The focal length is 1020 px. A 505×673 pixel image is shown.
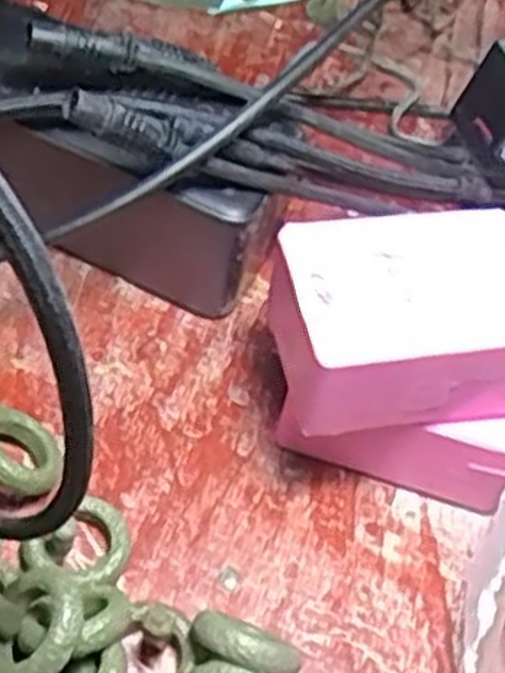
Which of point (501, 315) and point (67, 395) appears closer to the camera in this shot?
point (67, 395)

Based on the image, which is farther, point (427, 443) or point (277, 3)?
point (277, 3)

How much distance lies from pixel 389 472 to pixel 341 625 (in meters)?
0.05

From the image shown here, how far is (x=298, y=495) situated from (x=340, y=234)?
7.8 cm

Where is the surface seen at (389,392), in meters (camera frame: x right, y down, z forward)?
(0.035, 0.014, 0.261)

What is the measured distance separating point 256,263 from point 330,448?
7.7 centimetres

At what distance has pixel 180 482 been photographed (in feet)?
0.96

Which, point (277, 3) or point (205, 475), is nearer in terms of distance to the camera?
point (205, 475)

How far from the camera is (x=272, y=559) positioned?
28.4 cm

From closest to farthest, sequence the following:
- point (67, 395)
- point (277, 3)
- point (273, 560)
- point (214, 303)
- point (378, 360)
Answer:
point (67, 395), point (378, 360), point (273, 560), point (214, 303), point (277, 3)

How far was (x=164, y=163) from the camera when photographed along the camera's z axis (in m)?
0.28

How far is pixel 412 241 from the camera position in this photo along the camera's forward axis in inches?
10.72

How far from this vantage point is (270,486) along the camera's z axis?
29.8 cm

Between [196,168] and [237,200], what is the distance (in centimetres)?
1.7

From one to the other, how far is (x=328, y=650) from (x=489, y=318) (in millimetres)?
96

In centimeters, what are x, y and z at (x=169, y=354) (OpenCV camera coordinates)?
(-2.6, 0.6, 32.0)

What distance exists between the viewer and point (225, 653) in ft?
0.80

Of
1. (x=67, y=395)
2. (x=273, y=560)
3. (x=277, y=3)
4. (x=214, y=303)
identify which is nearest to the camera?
(x=67, y=395)

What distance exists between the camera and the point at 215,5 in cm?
42.9

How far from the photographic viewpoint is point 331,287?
262mm

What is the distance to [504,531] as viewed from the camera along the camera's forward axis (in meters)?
0.25

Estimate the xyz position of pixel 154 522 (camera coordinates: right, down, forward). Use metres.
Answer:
(-0.027, 0.051, 0.285)

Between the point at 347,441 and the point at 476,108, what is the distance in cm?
14.1
